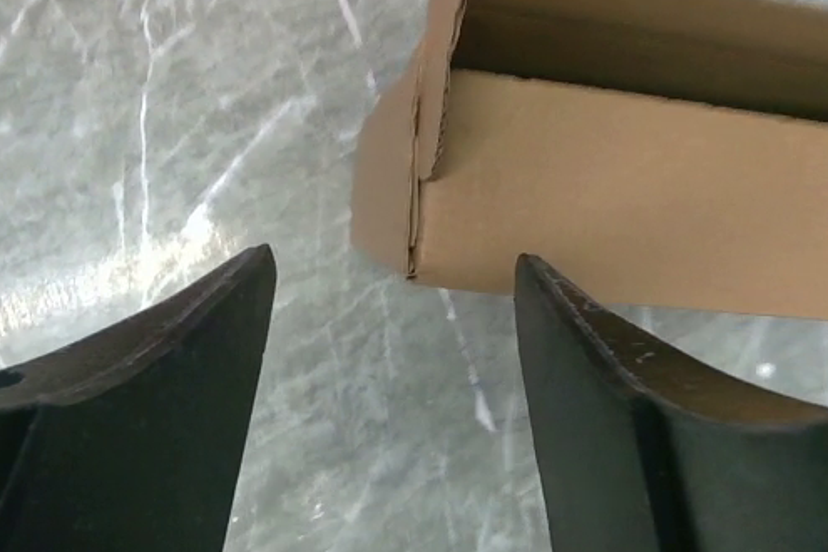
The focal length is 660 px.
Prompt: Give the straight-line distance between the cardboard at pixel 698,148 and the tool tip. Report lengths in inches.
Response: approx. 4.2 inches

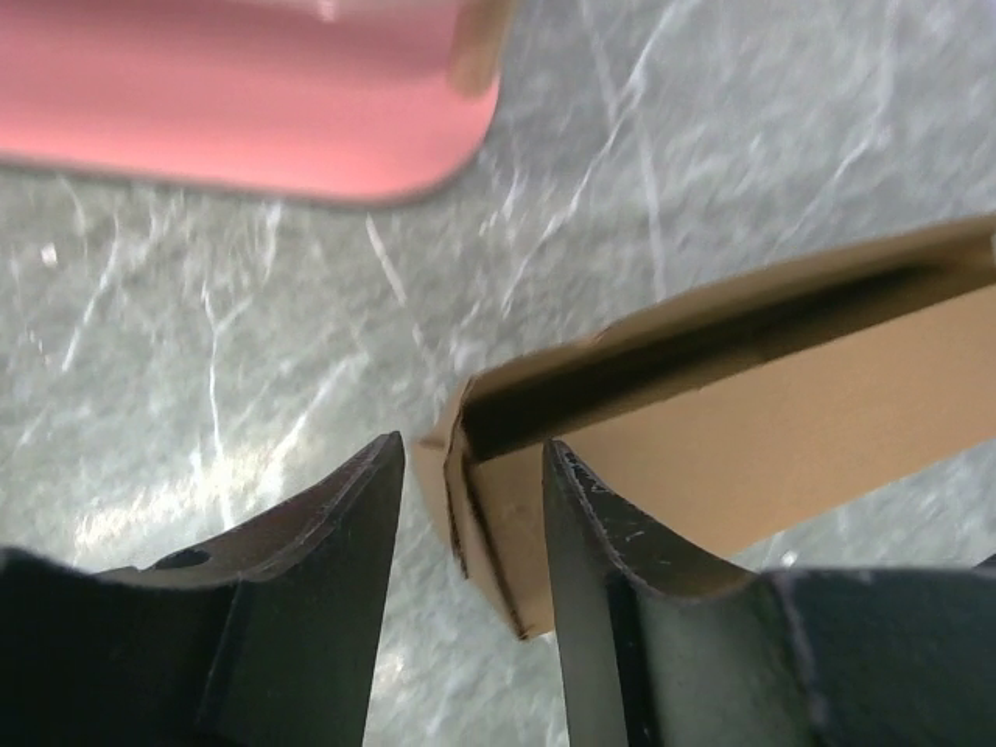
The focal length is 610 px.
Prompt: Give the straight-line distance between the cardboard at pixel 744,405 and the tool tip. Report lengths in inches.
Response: approx. 4.4 inches

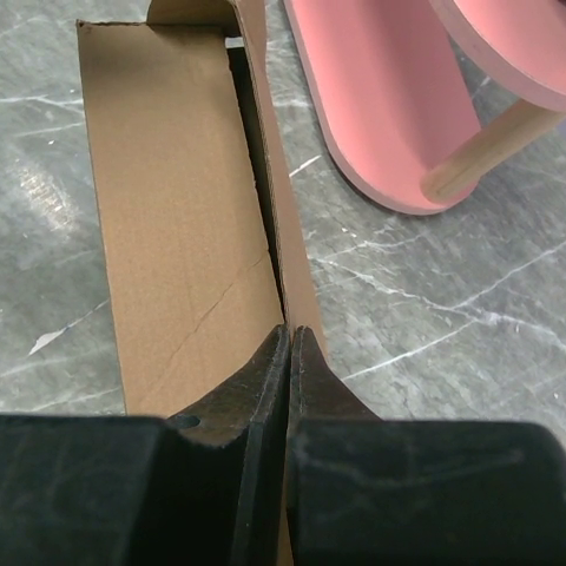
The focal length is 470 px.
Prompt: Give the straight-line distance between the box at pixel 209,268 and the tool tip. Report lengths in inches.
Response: approx. 1.9 inches

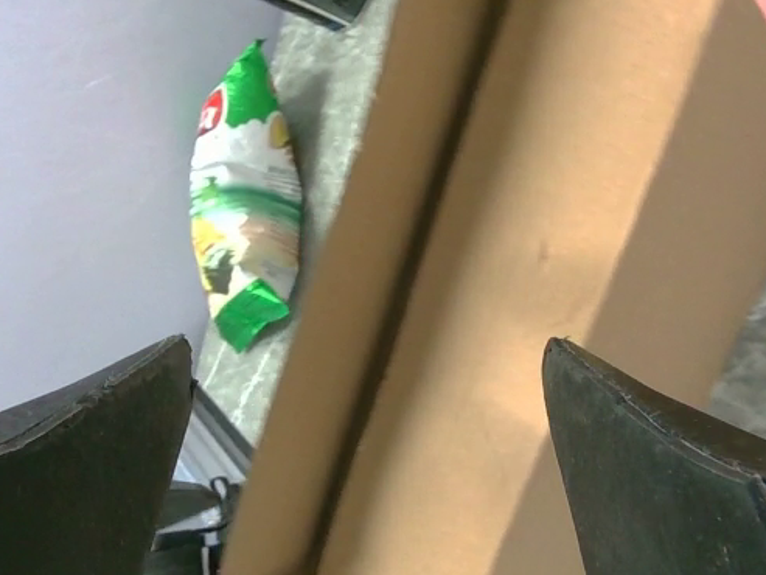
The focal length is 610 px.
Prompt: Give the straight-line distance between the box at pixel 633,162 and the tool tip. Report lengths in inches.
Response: approx. 3.5 inches

